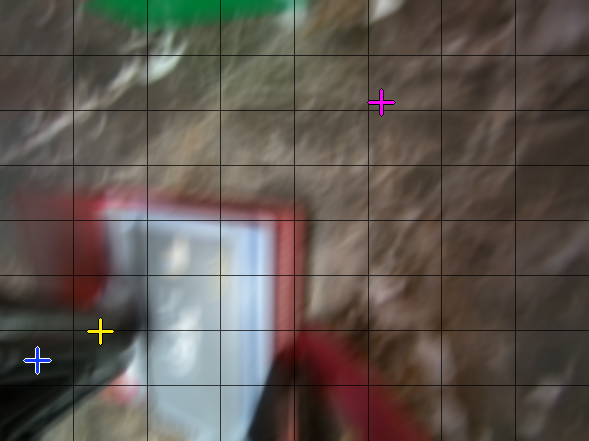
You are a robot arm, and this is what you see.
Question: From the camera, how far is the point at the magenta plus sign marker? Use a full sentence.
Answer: The z-distance from the camera to the point at the magenta plus sign marker is 0.076 m.

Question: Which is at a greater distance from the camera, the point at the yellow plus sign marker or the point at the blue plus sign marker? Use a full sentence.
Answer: For the point at the yellow plus sign marker versus the point at the blue plus sign marker, the deeper object is the point at the yellow plus sign marker.

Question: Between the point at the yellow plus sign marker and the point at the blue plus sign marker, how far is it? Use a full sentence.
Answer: The segment joining the point at the blue plus sign marker and the point at the yellow plus sign marker has a length of 0.024 m.

